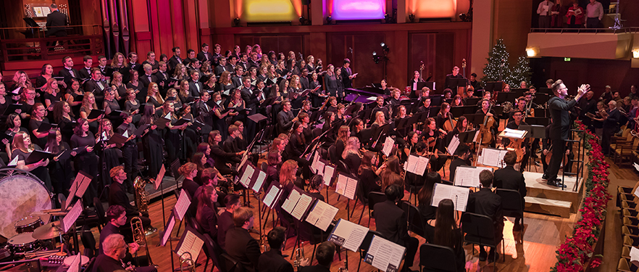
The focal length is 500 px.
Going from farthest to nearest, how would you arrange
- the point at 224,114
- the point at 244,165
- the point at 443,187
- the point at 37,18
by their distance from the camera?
1. the point at 37,18
2. the point at 224,114
3. the point at 244,165
4. the point at 443,187

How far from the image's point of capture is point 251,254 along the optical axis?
15.2 feet

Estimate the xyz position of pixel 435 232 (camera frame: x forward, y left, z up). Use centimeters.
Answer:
(489, -113, -95)

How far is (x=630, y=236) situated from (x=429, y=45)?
11.6 meters

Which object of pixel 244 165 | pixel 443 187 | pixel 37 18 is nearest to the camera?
pixel 443 187

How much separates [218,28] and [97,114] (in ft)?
39.1

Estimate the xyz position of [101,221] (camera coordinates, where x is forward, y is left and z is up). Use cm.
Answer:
(579, 254, -100)

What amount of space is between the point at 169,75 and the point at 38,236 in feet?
22.1

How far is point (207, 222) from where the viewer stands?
5.49 meters

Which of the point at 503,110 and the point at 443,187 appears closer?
the point at 443,187

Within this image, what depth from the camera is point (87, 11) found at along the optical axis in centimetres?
1507

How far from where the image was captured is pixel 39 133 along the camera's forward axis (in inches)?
271

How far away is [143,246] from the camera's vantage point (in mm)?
6473

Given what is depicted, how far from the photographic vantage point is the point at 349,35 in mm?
17750

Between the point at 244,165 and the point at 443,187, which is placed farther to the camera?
the point at 244,165

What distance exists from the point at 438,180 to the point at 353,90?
8.54 meters

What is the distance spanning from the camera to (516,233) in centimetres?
682

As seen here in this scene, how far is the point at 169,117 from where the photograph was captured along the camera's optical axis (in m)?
8.16

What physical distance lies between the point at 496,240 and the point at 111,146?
5.60m

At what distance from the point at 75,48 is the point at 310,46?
7890mm

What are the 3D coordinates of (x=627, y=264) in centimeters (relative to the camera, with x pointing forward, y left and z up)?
(550, -340, -142)

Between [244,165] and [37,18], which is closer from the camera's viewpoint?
[244,165]

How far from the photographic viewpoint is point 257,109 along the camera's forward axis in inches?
433
